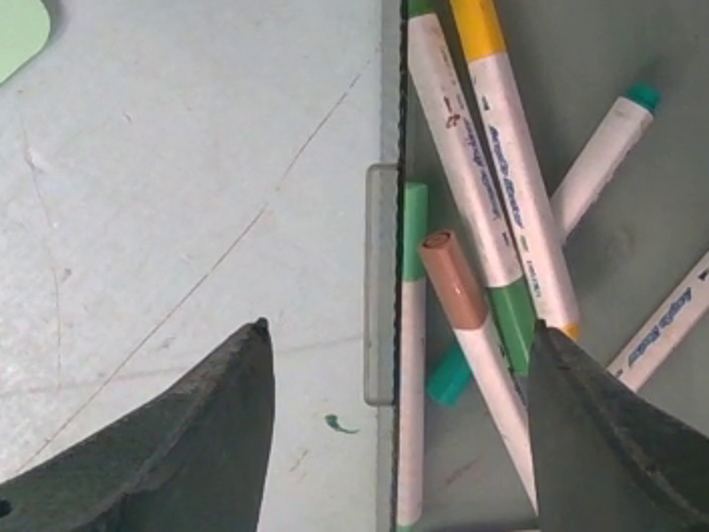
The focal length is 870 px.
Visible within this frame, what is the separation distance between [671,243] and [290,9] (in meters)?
0.15

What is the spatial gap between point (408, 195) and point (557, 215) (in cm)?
4.8

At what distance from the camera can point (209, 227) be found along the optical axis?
0.28m

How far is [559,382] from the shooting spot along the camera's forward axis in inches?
4.51

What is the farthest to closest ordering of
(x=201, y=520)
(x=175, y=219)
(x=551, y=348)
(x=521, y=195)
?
1. (x=175, y=219)
2. (x=521, y=195)
3. (x=551, y=348)
4. (x=201, y=520)

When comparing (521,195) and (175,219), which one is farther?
(175,219)

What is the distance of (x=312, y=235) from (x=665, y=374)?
0.447 feet

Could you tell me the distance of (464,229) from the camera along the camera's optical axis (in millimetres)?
286

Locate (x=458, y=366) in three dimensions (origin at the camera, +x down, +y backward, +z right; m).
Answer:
(0.033, -0.289, 0.035)

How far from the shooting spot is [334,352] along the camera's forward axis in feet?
0.97

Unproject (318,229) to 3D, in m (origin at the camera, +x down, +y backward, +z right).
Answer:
(-0.012, -0.287, -0.011)

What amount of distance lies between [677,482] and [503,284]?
187mm

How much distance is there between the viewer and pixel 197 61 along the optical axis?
272 mm

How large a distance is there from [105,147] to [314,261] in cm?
7.5

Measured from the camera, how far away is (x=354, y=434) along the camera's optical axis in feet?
1.00

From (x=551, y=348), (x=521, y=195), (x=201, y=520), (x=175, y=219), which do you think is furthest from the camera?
(x=175, y=219)

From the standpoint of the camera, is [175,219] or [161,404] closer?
[161,404]

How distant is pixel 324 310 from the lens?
0.962 ft

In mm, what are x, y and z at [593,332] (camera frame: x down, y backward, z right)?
(23, -301, 84)

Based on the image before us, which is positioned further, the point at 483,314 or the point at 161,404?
the point at 483,314

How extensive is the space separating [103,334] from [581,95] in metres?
0.18

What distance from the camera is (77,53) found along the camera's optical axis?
0.27 meters

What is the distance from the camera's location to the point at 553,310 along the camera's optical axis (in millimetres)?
266
